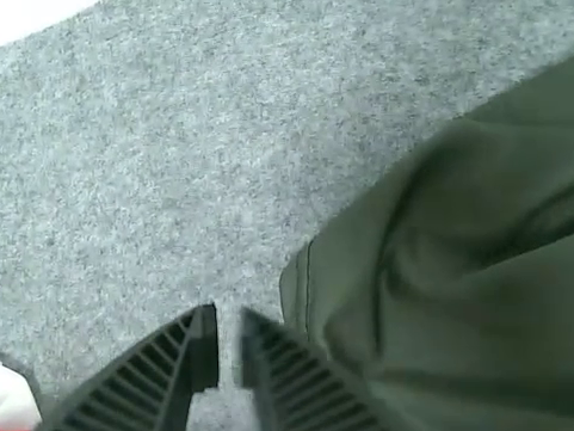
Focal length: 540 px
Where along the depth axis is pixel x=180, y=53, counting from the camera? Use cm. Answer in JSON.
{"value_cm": 28.5}

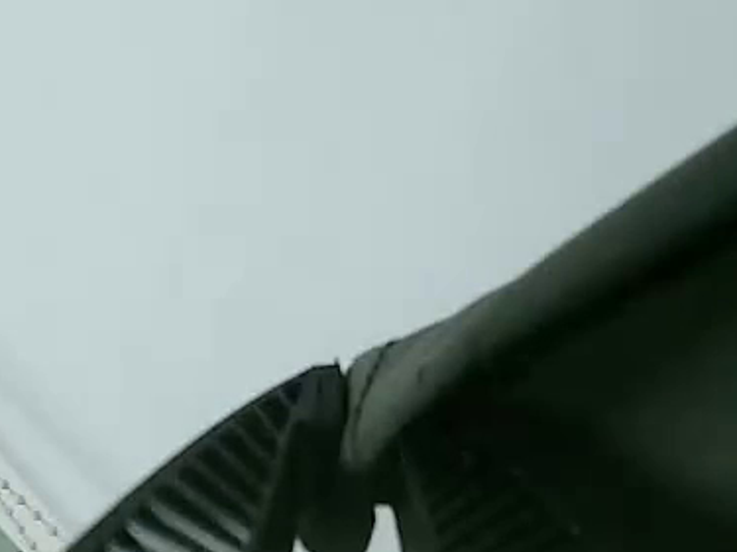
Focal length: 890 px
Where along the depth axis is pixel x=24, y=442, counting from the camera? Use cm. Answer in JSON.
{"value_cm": 53.8}

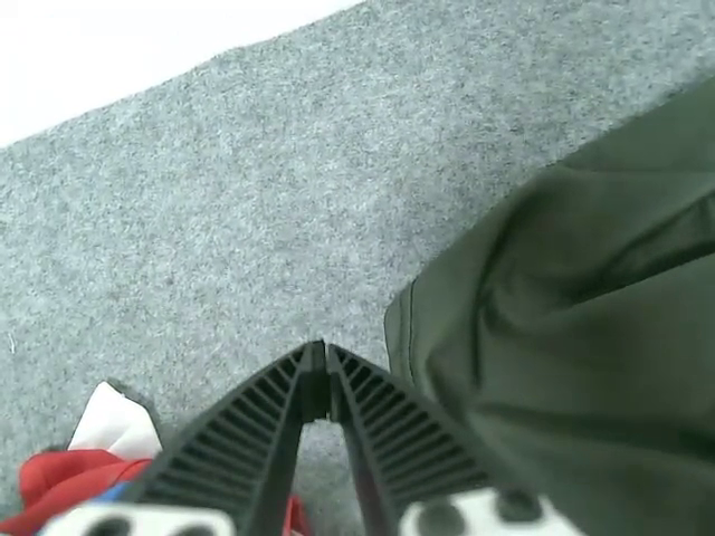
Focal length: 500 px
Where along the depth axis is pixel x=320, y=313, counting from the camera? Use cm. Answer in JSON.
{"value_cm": 25.8}

